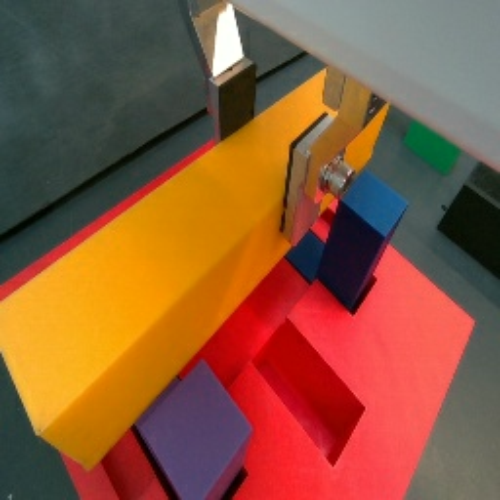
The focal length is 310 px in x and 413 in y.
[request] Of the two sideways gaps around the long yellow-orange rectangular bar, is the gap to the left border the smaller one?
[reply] yes
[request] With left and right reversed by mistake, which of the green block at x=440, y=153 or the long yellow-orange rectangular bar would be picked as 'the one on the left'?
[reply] the green block
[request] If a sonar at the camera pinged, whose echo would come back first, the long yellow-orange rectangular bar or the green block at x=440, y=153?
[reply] the long yellow-orange rectangular bar
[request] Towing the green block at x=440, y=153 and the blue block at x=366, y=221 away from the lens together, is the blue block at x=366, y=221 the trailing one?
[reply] yes
